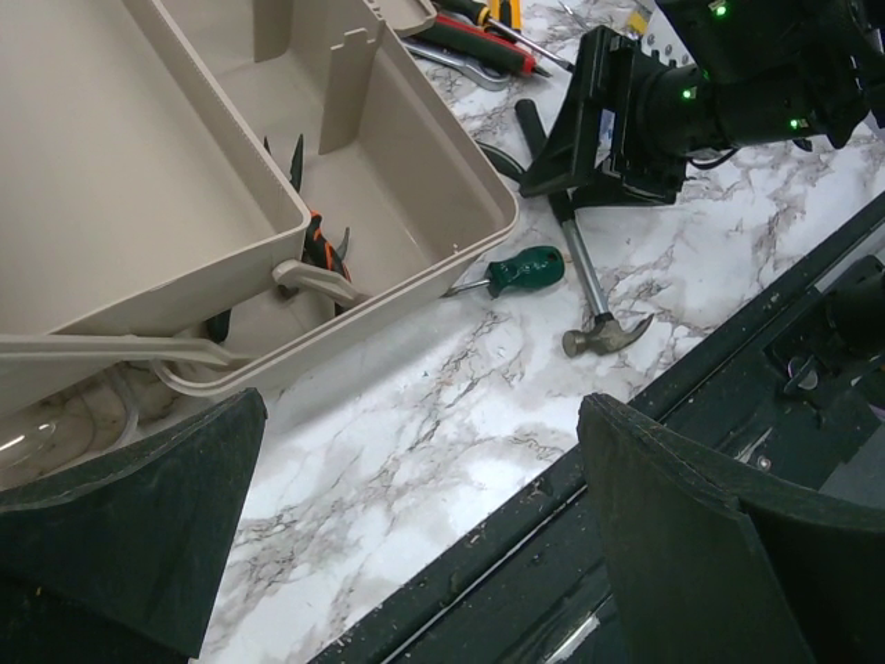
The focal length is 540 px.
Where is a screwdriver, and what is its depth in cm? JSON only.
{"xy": [535, 269], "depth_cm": 40.8}
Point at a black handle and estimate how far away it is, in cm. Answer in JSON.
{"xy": [527, 111], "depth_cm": 49.3}
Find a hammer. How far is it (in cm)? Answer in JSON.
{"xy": [606, 338], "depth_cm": 43.8}
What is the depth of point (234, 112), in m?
0.226
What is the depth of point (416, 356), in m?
0.390
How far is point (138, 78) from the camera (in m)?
0.263
